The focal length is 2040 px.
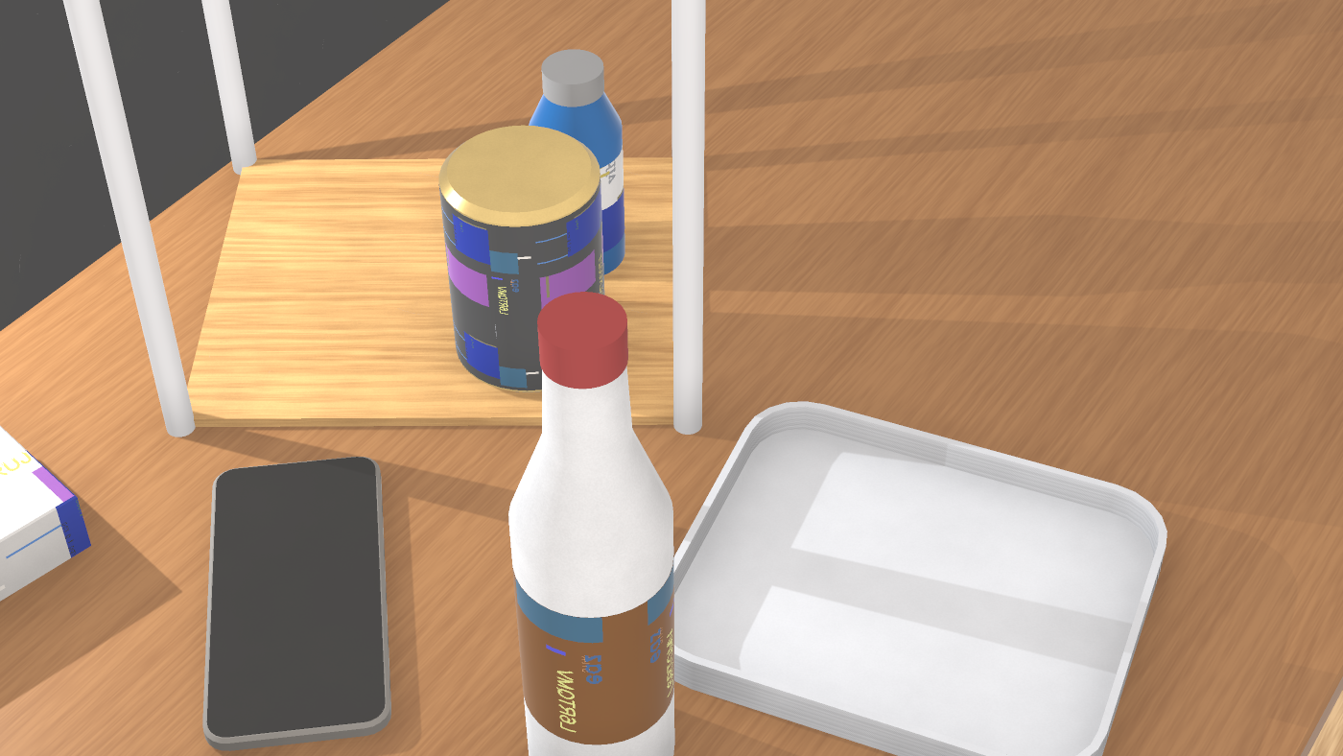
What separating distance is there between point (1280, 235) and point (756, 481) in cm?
33.6

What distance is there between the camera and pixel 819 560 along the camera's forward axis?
2.968 ft

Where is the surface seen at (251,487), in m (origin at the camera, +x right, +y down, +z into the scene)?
(-0.192, 0.050, 0.932)

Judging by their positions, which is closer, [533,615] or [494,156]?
[533,615]

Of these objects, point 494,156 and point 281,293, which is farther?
point 281,293

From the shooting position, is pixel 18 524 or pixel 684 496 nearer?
pixel 18 524

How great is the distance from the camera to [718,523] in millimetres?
921

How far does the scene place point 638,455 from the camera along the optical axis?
0.716 metres

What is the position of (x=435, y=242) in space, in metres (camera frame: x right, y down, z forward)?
(-0.123, -0.071, 1.067)

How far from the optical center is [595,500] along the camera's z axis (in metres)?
0.708

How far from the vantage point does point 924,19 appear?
1.229 m

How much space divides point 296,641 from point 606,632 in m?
0.185

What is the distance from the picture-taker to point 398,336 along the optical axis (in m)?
1.012

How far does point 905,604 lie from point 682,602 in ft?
0.317

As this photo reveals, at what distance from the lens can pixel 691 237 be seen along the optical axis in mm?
887

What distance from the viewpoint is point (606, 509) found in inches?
27.96

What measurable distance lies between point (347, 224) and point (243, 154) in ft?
0.265
